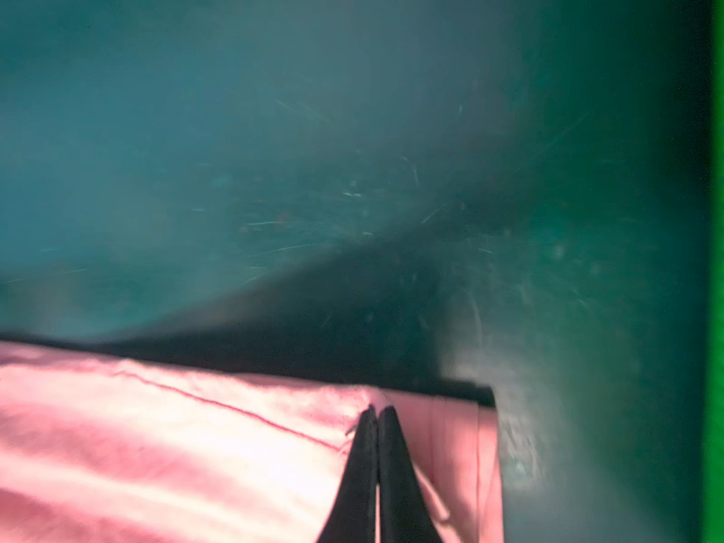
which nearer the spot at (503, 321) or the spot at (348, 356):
spot at (503, 321)
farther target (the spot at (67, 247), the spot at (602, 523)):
spot at (67, 247)
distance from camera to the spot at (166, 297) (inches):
7.3
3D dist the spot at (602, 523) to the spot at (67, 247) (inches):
13.0
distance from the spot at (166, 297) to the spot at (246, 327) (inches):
2.2
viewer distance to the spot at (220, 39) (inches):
5.8
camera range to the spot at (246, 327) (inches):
6.9
